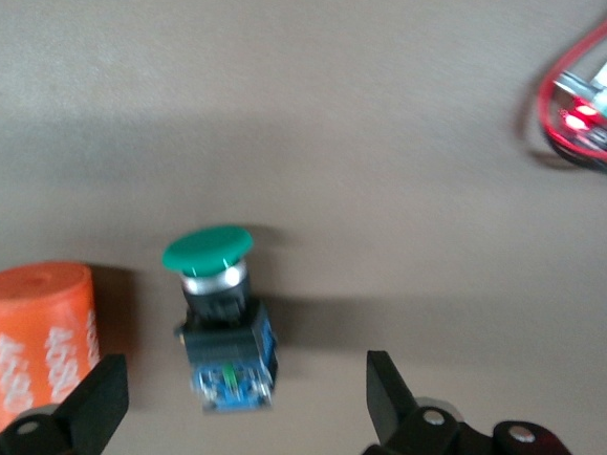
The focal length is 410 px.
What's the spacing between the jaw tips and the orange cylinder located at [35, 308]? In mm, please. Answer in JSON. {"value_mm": 91}
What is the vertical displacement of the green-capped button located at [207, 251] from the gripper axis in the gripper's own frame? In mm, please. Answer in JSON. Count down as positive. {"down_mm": -44}
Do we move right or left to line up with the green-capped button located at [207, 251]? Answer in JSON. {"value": "left"}
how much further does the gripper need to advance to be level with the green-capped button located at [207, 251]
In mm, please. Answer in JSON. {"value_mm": 6}
